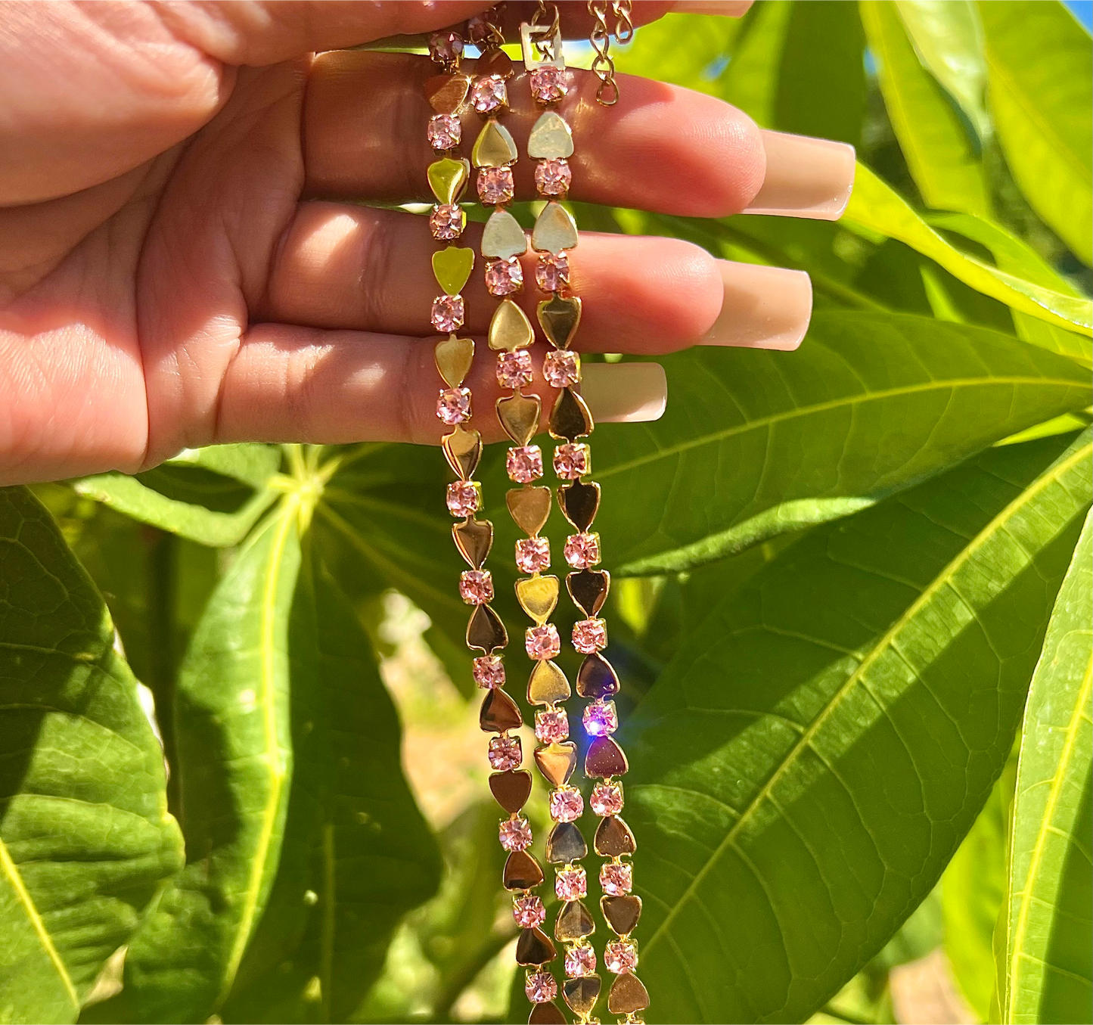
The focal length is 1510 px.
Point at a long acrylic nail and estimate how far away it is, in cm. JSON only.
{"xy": [762, 307], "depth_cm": 24.4}
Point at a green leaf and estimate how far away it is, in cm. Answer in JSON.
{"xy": [223, 784], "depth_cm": 26.9}
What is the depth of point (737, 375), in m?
0.265
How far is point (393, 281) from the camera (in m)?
0.248
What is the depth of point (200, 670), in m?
0.269
